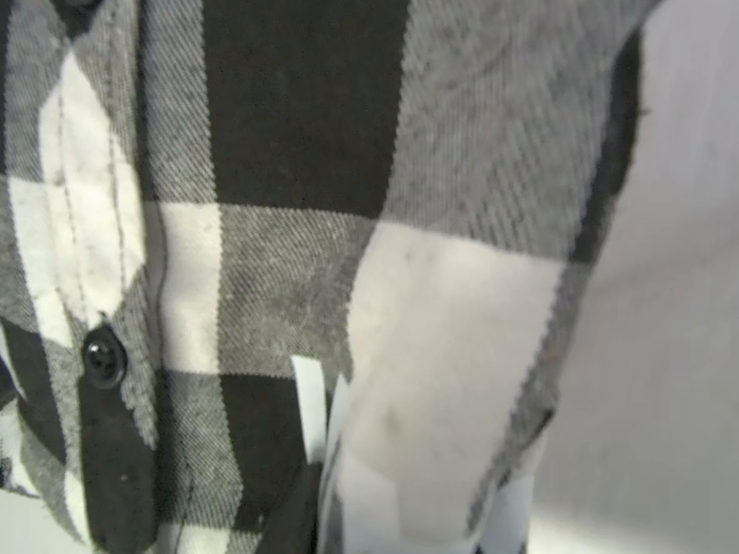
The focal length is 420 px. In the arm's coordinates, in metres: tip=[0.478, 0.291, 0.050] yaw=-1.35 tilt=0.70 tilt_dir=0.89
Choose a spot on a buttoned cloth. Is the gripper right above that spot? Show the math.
Buttoned cloth: at (302, 141)
Where the gripper would land: (403, 442)
Offset right in the image ≈ 0.003 m
Offset up in the image ≈ 0.066 m
Image right, in the arm's axes = (cos(yaw), sin(yaw)) = (cos(-1.35), sin(-1.35)) = (0.219, -0.976)
Image up, in the arm's axes = (-sin(yaw), cos(yaw)) = (0.976, 0.219)
Move = offset right × image right + offset up × image up = 0.003 × (0.219, -0.976) + 0.066 × (0.976, 0.219) = (0.065, 0.012) m
New position = tip + move = (0.478, 0.291) + (0.065, 0.012) = (0.543, 0.303) m
Length of the move = √(0.065² + 0.012²) = 0.066 m
Lined up (within 0.02 m)? 0.066 ≥ 0.02, so no
